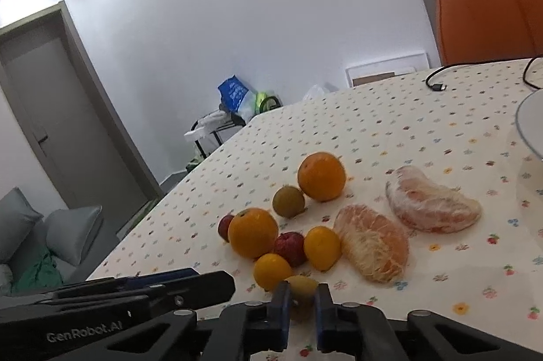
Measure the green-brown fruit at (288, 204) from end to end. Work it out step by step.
Physical size: about 2.6 cm
Endpoints: (288, 185), (288, 217)
Size in pixels = 217 - 185 = 32 px
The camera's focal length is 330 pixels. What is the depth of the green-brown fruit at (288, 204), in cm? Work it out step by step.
Distance from the camera = focal length * physical size / size in pixels = 330 * 2.6 / 32 = 26.8 cm
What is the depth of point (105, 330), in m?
0.10
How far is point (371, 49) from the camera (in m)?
1.54
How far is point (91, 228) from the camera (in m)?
1.31
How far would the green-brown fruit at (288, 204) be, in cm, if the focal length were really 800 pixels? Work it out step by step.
Distance from the camera = focal length * physical size / size in pixels = 800 * 2.6 / 32 = 65.0 cm
